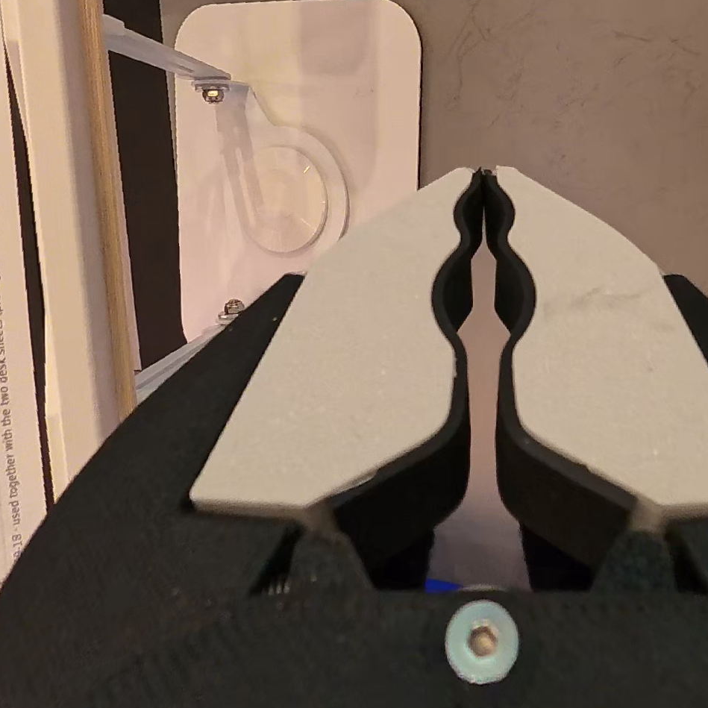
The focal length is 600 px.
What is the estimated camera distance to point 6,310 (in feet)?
0.714

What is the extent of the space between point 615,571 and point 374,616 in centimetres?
2.3

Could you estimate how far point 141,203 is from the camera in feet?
1.407

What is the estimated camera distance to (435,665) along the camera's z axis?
0.177 feet

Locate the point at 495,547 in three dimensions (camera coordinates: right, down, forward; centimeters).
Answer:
(8.4, 10.5, 36.1)

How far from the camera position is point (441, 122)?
0.985ft

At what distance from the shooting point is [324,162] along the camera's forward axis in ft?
1.105

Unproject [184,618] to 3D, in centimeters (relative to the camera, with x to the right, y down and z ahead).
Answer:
(-1.4, 2.2, 6.5)

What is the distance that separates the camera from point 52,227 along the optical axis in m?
0.193

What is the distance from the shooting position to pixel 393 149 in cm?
31.6

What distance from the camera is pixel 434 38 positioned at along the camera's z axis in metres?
0.288

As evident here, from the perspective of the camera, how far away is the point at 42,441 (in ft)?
0.759

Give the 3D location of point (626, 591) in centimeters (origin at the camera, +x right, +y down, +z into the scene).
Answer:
(2.6, 2.1, 5.7)
